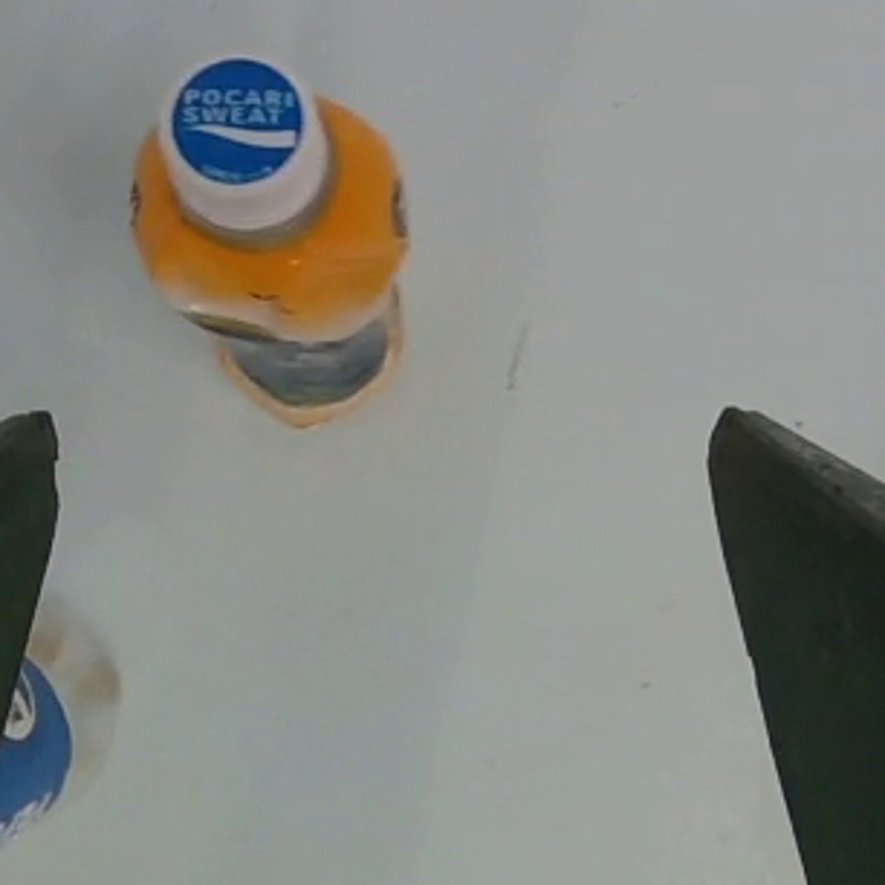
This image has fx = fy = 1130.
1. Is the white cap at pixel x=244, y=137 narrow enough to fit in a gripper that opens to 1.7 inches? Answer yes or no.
yes
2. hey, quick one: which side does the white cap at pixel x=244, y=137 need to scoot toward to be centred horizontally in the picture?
right
